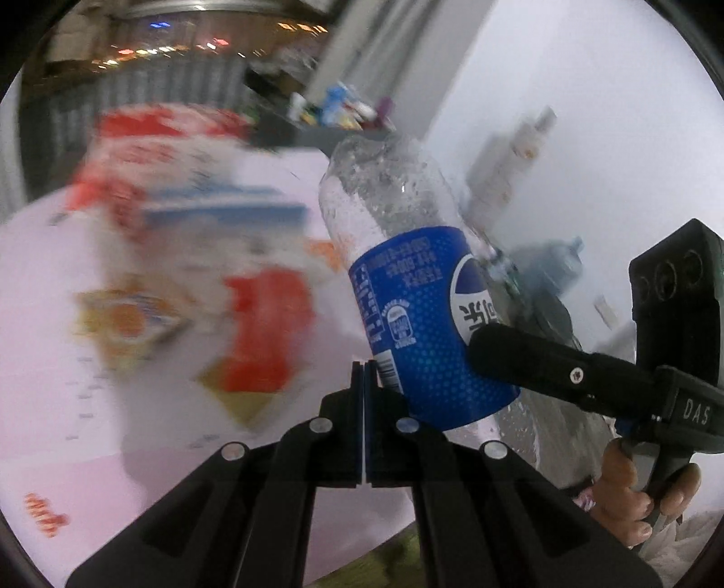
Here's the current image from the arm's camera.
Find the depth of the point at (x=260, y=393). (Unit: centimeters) ~19.9cm
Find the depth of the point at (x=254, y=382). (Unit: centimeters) ~20.3cm
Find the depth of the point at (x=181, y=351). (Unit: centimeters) ~19.4cm
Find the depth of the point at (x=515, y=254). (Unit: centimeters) ~147.2cm
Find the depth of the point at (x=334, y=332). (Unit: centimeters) ~26.0cm
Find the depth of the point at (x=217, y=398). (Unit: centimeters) ~18.3cm
